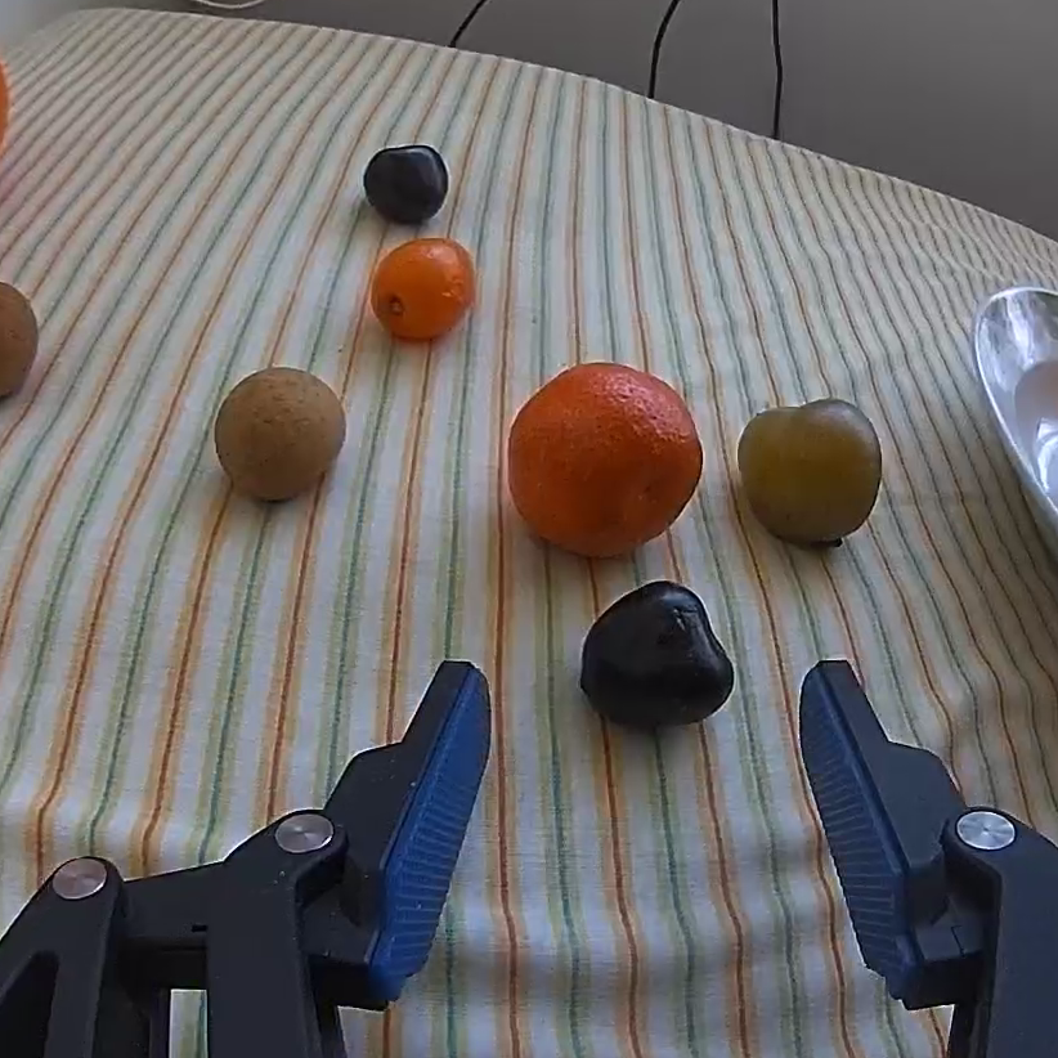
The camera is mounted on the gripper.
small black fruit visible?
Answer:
Yes.
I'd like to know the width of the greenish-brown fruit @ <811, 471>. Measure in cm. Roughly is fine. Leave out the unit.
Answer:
3
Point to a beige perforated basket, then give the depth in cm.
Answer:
Not in the image.
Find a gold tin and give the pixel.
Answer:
Not in this picture.
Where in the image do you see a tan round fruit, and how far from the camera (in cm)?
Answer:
<279, 433>, 13 cm
